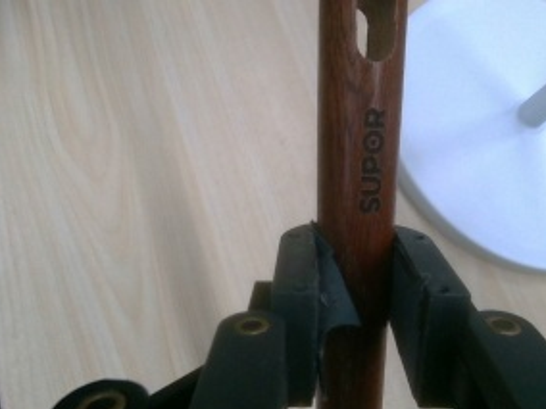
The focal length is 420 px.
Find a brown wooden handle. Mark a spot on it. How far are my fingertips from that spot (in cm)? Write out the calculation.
Where the fingertips would meet: pixel (345, 254), depth ~ 11.2 cm
Brown wooden handle: pixel (360, 77), depth ~ 8.4 cm
Ahead = object depth - fingertip depth = 8.4 - 11.2 = -2.8 cm
Right of the fingertips ~ 0.1 cm
Down from the fingertips ~ -3.7 cm
Distance = sqrt(ahead**2 + right**2 + down**2) = sqrt((-2.8)**2 + 0.1**2 + (-3.7)**2) = 4.6 cm
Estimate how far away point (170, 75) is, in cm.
24.6
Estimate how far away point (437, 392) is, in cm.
7.8
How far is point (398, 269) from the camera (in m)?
0.091
